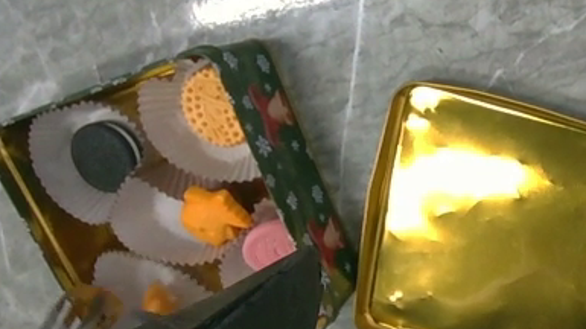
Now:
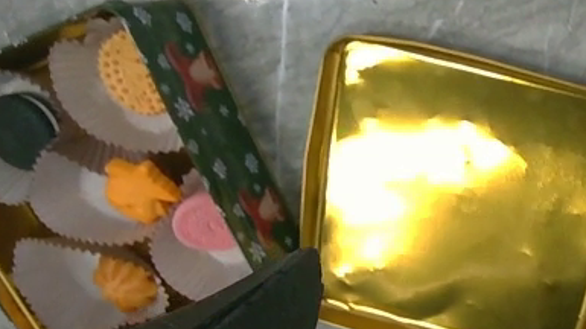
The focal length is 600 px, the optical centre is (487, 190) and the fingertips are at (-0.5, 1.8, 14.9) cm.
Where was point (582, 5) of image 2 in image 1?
out of view
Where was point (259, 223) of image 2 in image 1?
[324, 250]
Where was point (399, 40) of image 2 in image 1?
[460, 87]
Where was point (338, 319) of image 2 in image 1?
out of view
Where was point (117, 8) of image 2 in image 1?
[208, 53]
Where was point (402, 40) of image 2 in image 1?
[462, 87]
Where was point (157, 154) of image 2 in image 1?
[231, 183]
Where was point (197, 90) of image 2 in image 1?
[273, 127]
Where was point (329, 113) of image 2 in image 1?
[392, 150]
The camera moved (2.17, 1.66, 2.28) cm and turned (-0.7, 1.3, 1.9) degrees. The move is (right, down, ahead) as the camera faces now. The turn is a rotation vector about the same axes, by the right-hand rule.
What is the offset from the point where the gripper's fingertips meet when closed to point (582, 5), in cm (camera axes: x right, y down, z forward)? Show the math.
Match in image 1: out of view, so can't triangulate
Depth ≈ 29.5 cm
Right of the camera = (x - centre x) · depth / focal length = (582 - 487) · 29.5 / 600 = 4.7 cm
Down from the camera = (y - centre y) · depth / focal length = (5 - 190) · 29.5 / 600 = -9.1 cm
Offset = (right, down, depth) - fingertips = (4.7, -9.1, 29.5) - (-0.5, 1.8, 14.9) = (5.2, -10.9, 14.6) cm
Is that point where the fingertips would close? no
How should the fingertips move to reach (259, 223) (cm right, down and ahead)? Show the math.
Match in image 1: (324, 250)
Lens distortion: small
Without the rotation = (324, 250) rotated by (0.7, -1.3, -1.9) degrees = (311, 249)
Disparity in x = 311 - 259 = 52 px
Pixels from centre = 311 - 487 = -176 px
Depth = (focal length · move right - pixels from centre · move ahead) / disparity = (600 · 2.17 - (-176) · 2.28) / 52 = (1302 - (-401.28)) / 52 = 1703.28 / 52 = 32.8 cm
Right of the camera = (x - centre x) · depth / focal length = (259 - 487) · 32.8 / 600 = -12.5 cm
Down from the camera = (y - centre y) · depth / focal length = (223 - 190) · 32.8 / 600 = 1.8 cm
Offset = (right, down, depth) - fingertips = (-12.5, 1.8, 32.8) - (-0.5, 1.8, 14.9) = (-12.0, 0.0, 17.9) cm
Is that point where the fingertips would close? no
